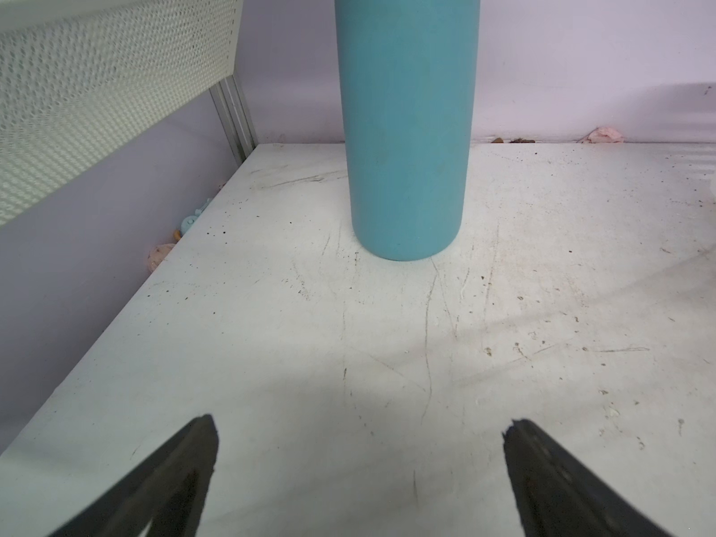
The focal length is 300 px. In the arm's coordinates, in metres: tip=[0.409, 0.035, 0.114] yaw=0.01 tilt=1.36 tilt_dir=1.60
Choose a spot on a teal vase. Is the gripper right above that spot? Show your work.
Teal vase: pixel (406, 43)
Going straight down, the gripper lands at: (381, 519)
Error right in the picture ≈ 0.028 m
Error up in the picture ≈ 0.149 m
Picture right, in the arm's axes = (cos(yaw), sin(yaw)) = (cos(0.01), sin(0.01)) = (1.000, 0.010)
Picture up, in the arm's axes = (-sin(yaw), cos(yaw)) = (-0.010, 1.000)
Move = error right × picture right + error up × picture up = 0.028 × (1.000, 0.010) + 0.149 × (-0.010, 1.000) = (0.027, 0.149) m
Goal = tip + move = (0.409, 0.035) + (0.027, 0.149) = (0.436, 0.184) m
Length of the move = √(0.027² + 0.149²) = 0.151 m
Lined up (within 0.02 m)? 0.151 ≥ 0.02, so no
